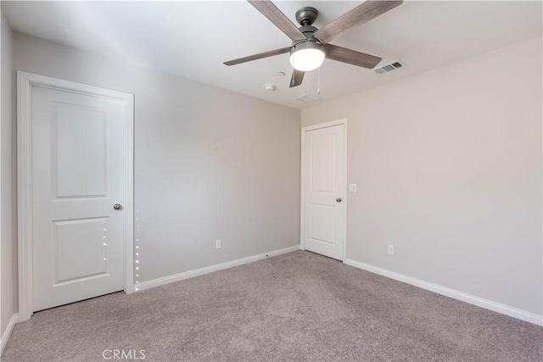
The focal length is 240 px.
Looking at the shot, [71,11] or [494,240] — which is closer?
[71,11]

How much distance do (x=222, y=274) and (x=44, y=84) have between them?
2.65 metres

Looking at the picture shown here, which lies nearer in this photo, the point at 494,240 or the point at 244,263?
the point at 494,240

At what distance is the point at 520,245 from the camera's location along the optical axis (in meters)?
2.14

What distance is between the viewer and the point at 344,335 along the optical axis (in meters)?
1.89

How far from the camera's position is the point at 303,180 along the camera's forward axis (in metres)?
4.18

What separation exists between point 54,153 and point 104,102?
66cm

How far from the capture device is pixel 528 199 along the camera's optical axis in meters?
2.11

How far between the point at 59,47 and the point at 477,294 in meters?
4.58

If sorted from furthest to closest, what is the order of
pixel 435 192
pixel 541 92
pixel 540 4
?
pixel 435 192, pixel 541 92, pixel 540 4

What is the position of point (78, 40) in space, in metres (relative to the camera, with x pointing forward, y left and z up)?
(2.16, 1.72, 1.26)

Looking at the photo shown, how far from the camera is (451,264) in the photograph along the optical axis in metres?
2.53

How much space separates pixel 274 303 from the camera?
7.80 feet

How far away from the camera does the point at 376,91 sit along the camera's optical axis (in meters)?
3.16

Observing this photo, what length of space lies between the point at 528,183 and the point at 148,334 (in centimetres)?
341

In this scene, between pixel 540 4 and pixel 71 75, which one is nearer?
pixel 540 4

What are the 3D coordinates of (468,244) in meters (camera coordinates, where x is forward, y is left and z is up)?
(2.42, -1.97, -0.64)

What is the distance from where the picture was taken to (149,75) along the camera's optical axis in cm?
269

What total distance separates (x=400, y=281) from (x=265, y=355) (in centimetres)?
200

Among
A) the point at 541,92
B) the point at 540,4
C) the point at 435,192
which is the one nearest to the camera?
the point at 540,4

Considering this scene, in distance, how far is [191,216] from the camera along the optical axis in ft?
9.84

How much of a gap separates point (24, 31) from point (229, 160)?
2209 millimetres

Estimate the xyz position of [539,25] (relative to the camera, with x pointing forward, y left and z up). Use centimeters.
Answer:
(191, -211, 123)
